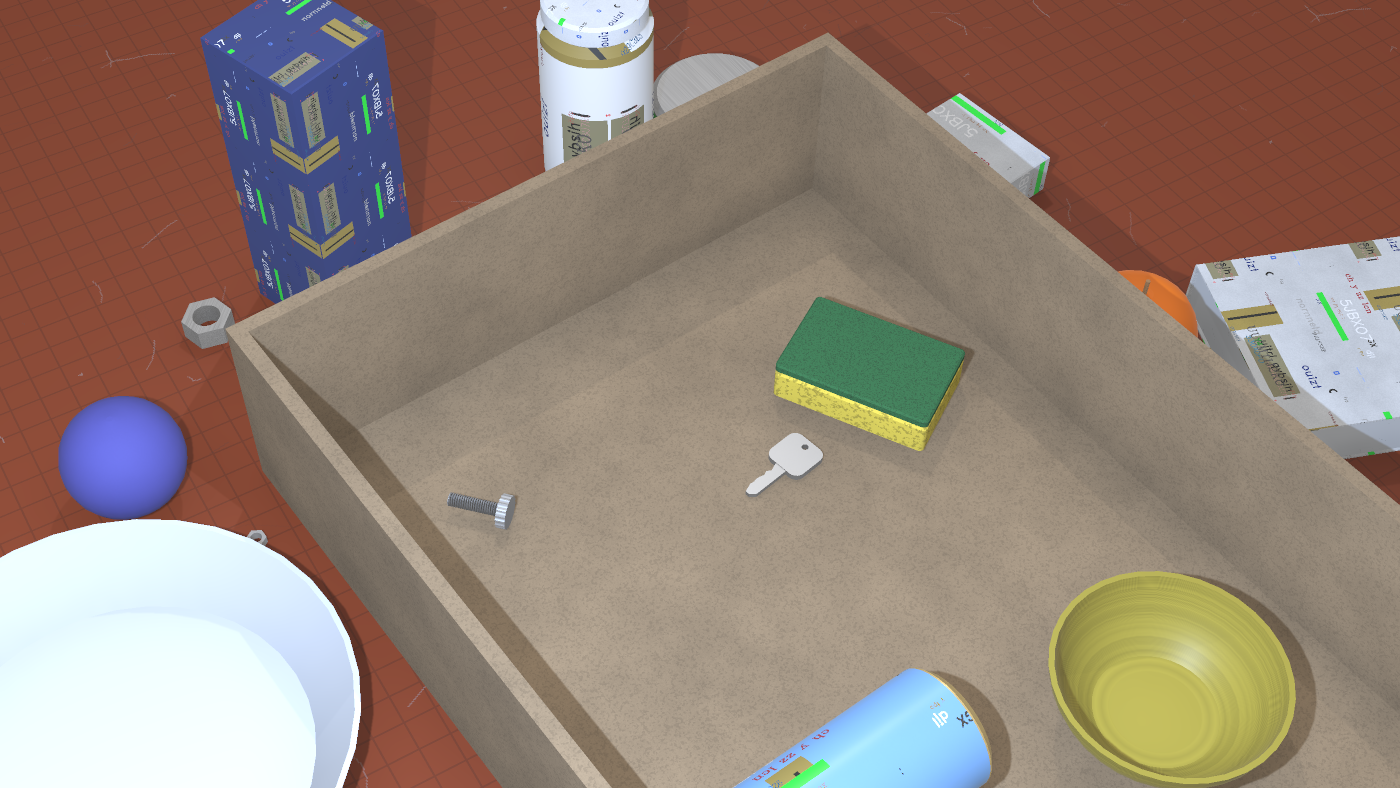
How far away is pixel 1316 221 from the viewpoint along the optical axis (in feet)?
3.895

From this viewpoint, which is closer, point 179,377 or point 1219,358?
point 1219,358

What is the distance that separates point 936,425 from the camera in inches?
42.14

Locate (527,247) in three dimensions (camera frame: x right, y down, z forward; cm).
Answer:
(-9.7, -8.2, 104.8)

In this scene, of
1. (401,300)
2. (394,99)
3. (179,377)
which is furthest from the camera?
(394,99)

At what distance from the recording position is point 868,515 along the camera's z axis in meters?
1.029

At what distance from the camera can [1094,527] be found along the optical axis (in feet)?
3.370

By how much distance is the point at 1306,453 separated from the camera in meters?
0.921

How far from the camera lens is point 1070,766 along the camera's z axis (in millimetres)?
933

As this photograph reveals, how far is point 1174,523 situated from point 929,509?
0.136 m

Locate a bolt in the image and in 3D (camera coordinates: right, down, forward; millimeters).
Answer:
[487, 507], at (-115, 62, 1012)

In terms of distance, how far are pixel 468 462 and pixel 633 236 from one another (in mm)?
170

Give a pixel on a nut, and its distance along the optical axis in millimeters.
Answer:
[203, 315], 1107 millimeters

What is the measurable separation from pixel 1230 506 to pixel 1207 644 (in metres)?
0.078

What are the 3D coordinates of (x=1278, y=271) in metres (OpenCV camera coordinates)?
(0.345, -0.073, 1.112)

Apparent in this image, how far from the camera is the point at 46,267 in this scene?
3.729ft

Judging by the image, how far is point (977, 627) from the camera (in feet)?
3.229

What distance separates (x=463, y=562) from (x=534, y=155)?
0.322 metres

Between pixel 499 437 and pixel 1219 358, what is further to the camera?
pixel 499 437
